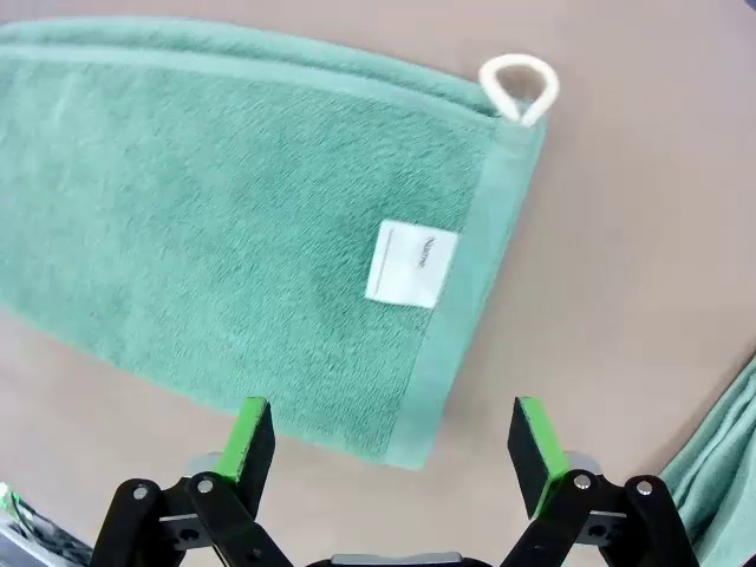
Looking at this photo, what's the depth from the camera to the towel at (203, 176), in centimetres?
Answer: The depth is 17.7 centimetres.
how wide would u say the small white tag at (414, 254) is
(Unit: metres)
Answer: About 0.032 metres.
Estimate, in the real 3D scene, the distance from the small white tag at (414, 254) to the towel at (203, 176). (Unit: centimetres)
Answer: My estimate is 10.1 centimetres.
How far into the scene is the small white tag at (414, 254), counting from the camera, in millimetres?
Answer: Looks like 182 millimetres.
